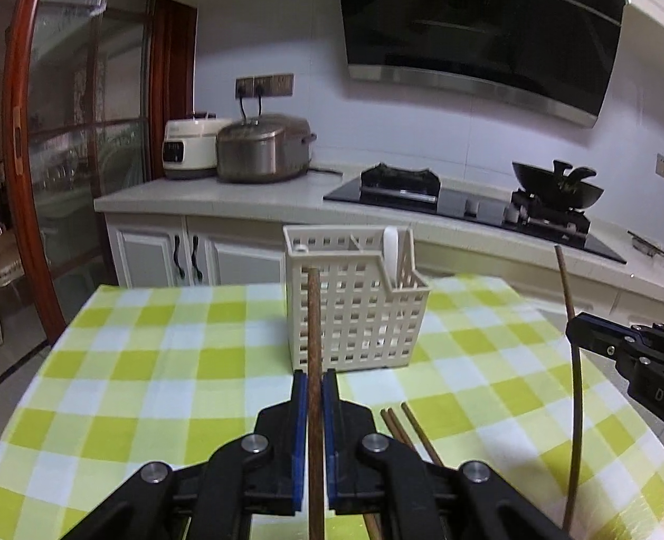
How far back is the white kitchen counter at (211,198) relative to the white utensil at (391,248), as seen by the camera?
~39.9 centimetres

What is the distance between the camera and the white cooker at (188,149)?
~99.4 centimetres

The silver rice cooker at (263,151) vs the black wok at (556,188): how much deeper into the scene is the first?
~20.6 centimetres

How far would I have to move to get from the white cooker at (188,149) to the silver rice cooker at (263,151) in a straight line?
~31.8 centimetres

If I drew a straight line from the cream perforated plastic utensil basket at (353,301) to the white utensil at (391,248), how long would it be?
~9.0 centimetres

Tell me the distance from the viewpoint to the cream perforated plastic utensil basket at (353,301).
~32.0 centimetres

